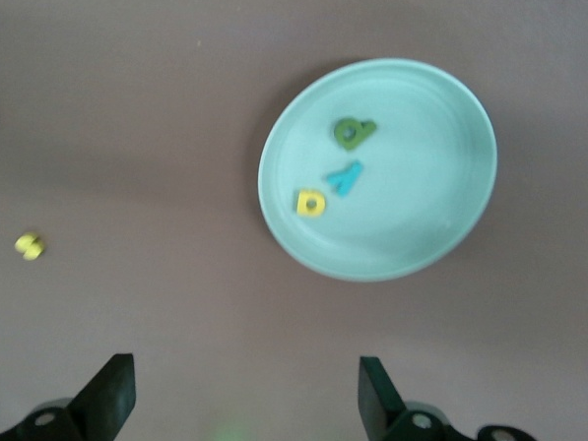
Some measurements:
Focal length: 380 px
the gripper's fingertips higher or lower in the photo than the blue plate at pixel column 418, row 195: lower
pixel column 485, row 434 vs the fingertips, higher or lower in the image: lower
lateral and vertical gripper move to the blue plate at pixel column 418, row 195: right: 14.4 cm; up: 6.6 cm
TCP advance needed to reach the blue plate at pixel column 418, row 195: 19.4 cm
